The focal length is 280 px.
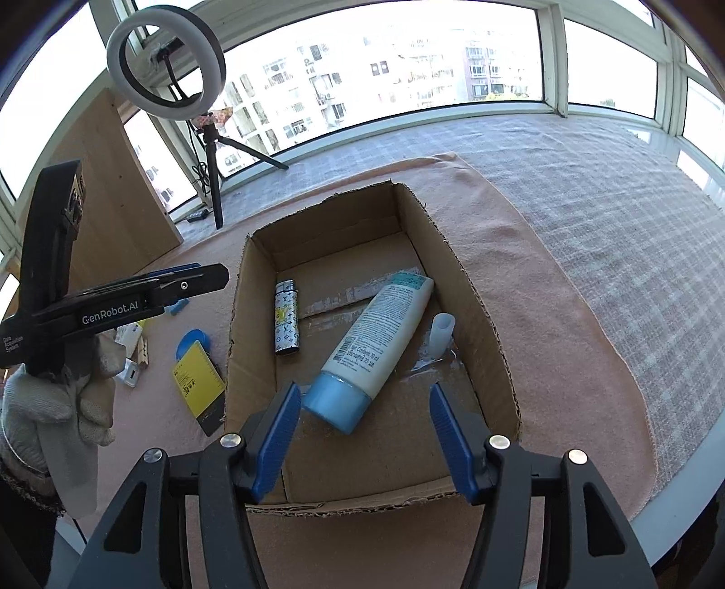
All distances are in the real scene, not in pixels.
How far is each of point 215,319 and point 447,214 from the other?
11.97 inches

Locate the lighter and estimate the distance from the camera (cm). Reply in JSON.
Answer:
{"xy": [287, 322], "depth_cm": 25.0}

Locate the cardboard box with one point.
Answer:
(487,313)

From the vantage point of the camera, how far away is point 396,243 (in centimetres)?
28.6

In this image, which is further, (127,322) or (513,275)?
(513,275)

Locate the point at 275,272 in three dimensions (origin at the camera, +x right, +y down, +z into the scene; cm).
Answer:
(-10.0, -4.8, 30.5)

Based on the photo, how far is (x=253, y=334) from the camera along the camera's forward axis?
22.6 centimetres

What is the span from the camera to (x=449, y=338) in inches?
7.74

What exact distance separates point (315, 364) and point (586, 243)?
315mm

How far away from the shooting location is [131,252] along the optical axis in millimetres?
454

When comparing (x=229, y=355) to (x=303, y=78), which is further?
(x=303, y=78)

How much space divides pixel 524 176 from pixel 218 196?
1.670ft

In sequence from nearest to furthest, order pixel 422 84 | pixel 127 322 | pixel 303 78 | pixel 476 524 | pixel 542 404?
pixel 127 322
pixel 476 524
pixel 542 404
pixel 303 78
pixel 422 84

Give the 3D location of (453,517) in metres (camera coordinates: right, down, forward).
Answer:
(0.060, 0.135, 0.144)

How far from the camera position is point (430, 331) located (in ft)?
0.662

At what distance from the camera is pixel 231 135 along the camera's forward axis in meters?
0.480

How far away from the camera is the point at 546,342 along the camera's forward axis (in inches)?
7.55

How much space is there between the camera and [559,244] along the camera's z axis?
243 millimetres

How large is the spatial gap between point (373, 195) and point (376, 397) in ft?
0.627
